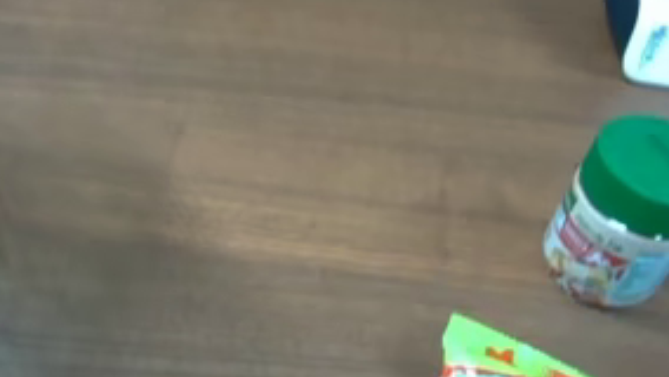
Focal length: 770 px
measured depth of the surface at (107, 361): 0.358 metres
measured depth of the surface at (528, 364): 0.358 metres
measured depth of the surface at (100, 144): 0.459 metres
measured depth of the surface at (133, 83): 0.502 metres
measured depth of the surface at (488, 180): 0.479 metres
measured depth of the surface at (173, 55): 0.530 metres
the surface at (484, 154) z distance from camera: 0.496 metres
